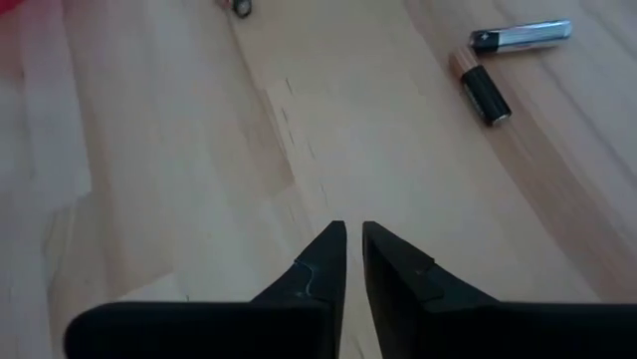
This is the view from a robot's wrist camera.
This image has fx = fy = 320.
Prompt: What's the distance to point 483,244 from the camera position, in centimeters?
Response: 16 centimeters.

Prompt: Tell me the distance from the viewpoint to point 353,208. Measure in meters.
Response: 0.18 meters.

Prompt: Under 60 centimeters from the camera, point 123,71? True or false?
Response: True.

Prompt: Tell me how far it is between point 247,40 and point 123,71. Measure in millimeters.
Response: 103 millimeters.

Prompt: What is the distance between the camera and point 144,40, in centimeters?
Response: 25 centimeters.

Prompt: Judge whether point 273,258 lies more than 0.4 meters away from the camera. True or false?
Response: False.

